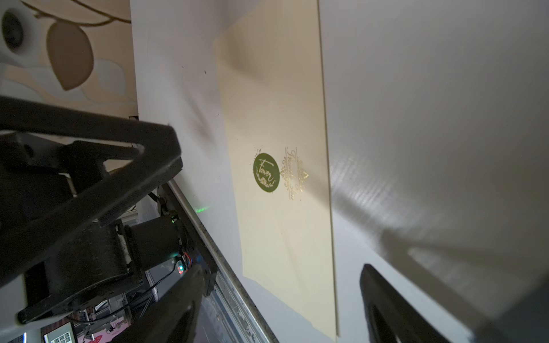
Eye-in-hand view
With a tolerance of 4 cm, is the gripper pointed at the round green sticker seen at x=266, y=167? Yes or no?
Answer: yes
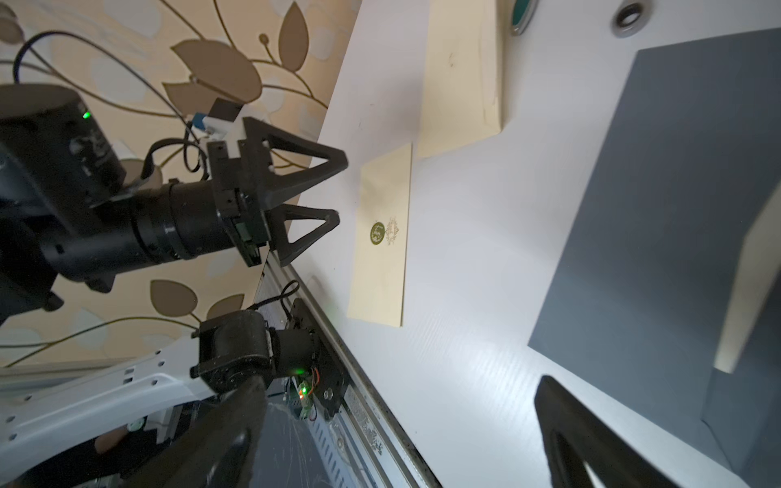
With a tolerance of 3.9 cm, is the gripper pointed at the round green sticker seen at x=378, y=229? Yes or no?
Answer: no
